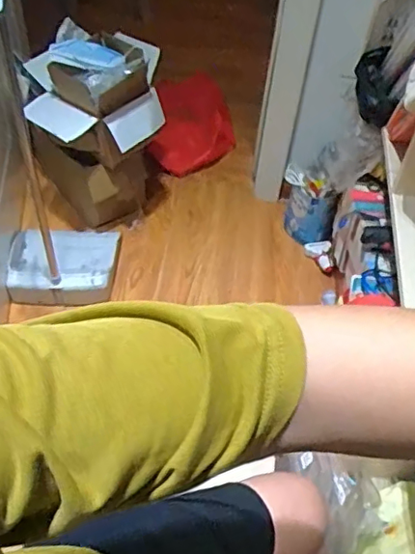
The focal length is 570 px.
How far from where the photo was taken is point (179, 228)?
171.1cm

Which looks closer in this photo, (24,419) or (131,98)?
(24,419)

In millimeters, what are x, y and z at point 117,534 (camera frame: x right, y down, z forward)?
(-90, 257, 589)

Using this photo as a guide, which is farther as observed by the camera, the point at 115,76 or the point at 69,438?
the point at 115,76

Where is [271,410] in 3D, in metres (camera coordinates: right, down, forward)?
(0.030, 0.061, 0.265)

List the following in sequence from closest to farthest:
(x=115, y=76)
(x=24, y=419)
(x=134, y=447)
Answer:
(x=24, y=419) → (x=134, y=447) → (x=115, y=76)

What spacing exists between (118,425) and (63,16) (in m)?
1.213

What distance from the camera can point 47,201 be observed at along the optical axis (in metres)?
1.554

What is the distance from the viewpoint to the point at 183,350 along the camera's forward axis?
252mm

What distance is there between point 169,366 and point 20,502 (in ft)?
0.248

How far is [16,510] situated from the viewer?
0.220 metres

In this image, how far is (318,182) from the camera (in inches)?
56.77

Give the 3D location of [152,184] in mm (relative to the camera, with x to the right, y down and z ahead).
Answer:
(-162, -275, 1678)

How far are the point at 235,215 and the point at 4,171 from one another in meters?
0.666

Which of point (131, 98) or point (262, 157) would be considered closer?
point (131, 98)

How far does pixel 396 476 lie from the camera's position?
1.076 meters

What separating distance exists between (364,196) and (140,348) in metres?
1.146

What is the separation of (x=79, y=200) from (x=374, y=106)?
79.3 cm

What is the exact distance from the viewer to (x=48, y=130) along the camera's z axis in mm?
1292

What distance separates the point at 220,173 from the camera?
1.838m

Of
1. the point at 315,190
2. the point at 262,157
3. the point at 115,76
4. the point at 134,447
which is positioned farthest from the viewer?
the point at 262,157

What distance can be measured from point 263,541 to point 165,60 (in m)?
1.613

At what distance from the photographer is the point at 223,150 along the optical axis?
161.4 centimetres
